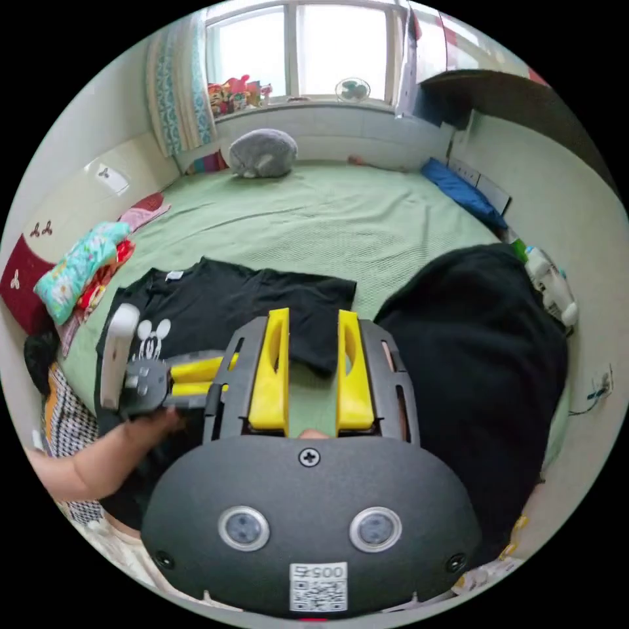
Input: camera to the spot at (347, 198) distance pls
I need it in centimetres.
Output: ~65.5 centimetres
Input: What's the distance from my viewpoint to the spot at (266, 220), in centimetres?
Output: ~56.6 centimetres
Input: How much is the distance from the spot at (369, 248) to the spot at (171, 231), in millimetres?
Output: ~828 millimetres
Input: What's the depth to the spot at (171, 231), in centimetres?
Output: ~60.5 centimetres
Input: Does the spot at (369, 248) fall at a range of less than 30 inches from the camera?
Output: yes
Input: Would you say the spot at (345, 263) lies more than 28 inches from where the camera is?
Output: no
